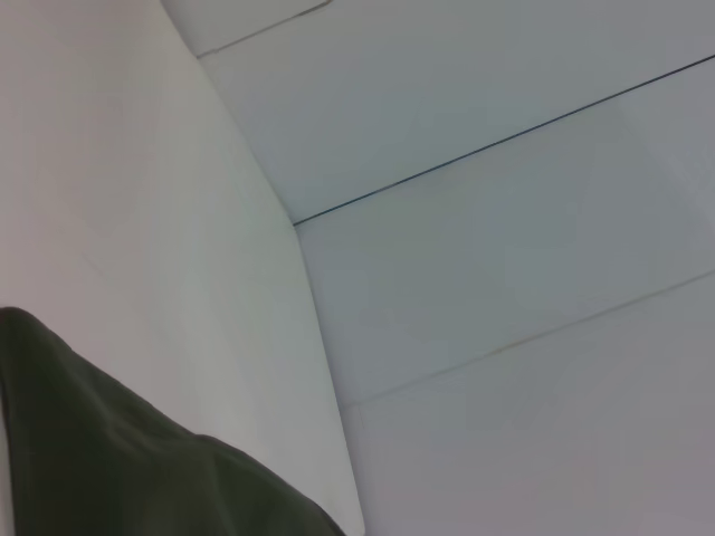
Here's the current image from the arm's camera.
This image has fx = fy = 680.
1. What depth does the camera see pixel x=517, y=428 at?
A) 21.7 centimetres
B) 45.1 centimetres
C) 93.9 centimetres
C
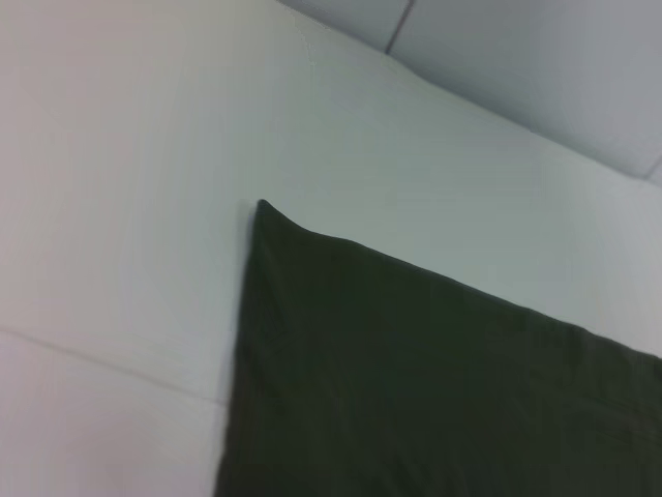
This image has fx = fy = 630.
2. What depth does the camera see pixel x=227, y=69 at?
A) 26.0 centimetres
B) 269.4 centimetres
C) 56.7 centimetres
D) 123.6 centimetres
C
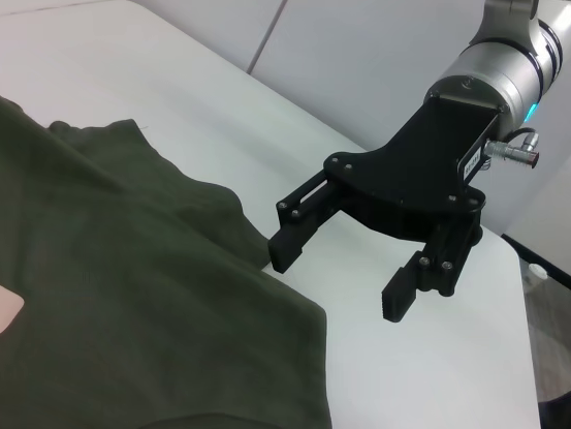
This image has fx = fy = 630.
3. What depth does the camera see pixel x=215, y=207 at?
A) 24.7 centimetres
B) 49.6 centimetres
B
